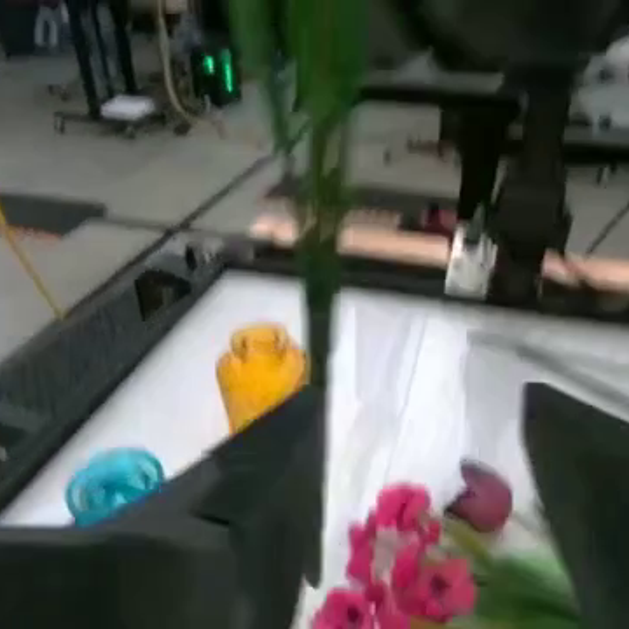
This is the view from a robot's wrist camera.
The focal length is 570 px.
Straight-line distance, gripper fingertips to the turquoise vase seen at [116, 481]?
about 0.240 m

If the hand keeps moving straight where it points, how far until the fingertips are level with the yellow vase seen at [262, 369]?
about 0.312 m

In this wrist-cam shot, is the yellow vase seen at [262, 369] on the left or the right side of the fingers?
left

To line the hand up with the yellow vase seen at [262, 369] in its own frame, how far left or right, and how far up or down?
0.099 m to the left, 0.135 m down

